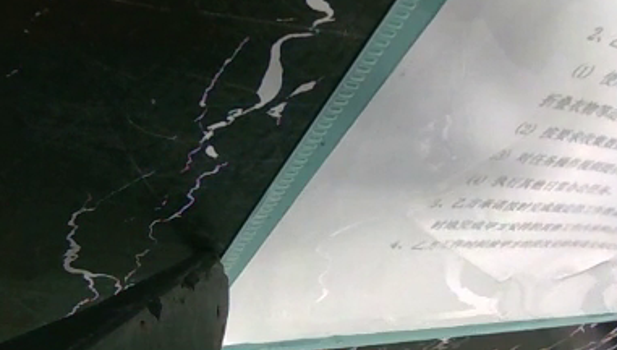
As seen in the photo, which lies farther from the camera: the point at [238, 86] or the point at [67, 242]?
The point at [67, 242]

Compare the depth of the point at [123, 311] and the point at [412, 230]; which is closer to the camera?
The point at [123, 311]

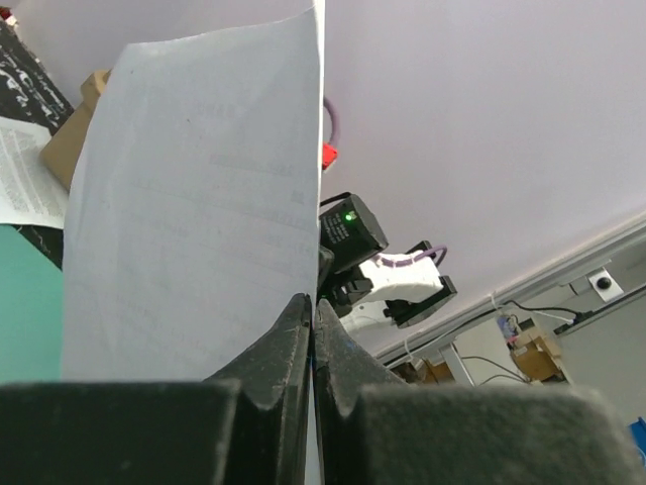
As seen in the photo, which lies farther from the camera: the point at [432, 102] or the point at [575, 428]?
The point at [432, 102]

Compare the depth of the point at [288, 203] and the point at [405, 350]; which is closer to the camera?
The point at [288, 203]

